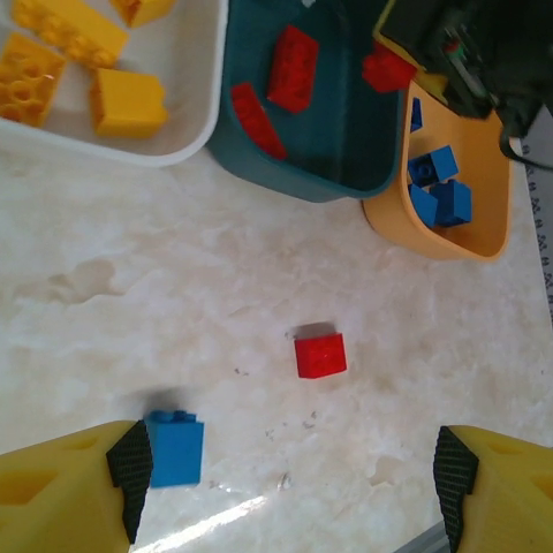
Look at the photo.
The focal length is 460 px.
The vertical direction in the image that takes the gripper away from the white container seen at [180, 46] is down.
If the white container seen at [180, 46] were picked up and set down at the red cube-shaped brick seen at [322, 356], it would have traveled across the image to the right.
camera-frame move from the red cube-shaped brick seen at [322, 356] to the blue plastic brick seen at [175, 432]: 9.8 centimeters left, 3.3 centimeters down and 8.8 centimeters back
